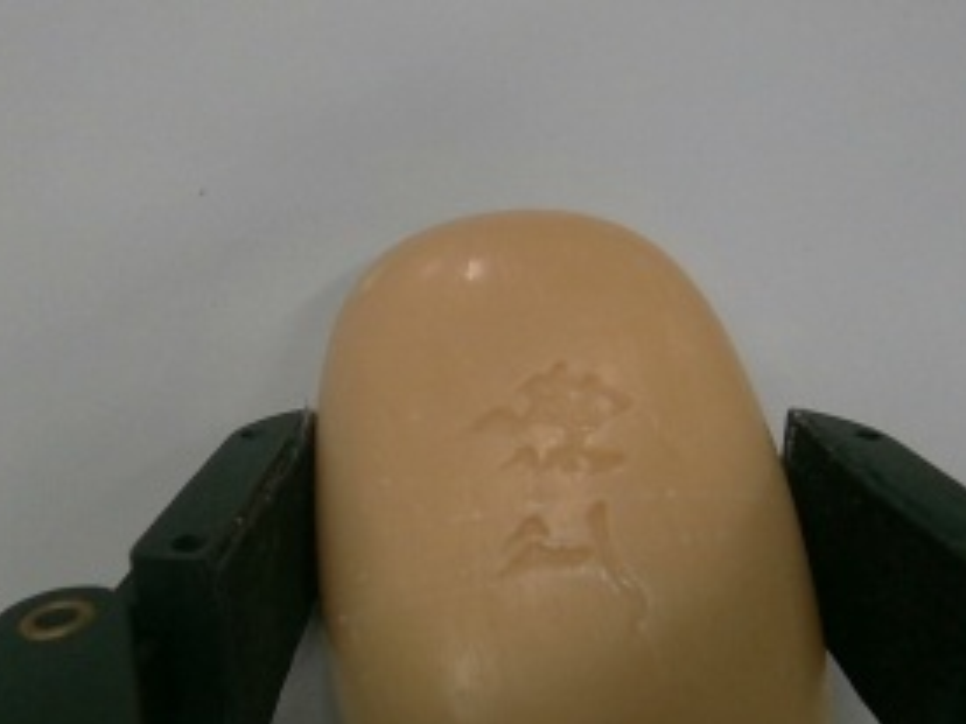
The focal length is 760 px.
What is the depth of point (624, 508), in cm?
7.6
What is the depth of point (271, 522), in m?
0.08
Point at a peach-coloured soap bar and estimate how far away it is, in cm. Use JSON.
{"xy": [568, 599], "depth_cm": 7.1}
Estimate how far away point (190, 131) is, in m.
0.14
